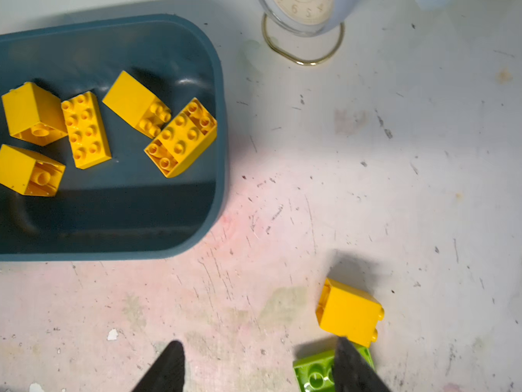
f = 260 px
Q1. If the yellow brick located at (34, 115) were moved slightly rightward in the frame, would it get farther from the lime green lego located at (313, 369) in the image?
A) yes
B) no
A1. B

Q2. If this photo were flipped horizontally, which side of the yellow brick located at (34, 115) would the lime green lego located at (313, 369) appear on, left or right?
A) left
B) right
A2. A

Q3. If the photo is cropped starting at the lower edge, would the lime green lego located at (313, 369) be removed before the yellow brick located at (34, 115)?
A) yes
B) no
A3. A

